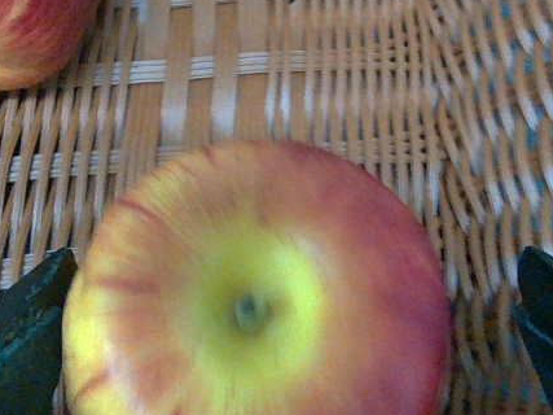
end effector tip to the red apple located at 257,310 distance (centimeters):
2.6
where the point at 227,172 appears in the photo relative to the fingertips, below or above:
above
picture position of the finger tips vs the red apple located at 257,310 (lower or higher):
higher
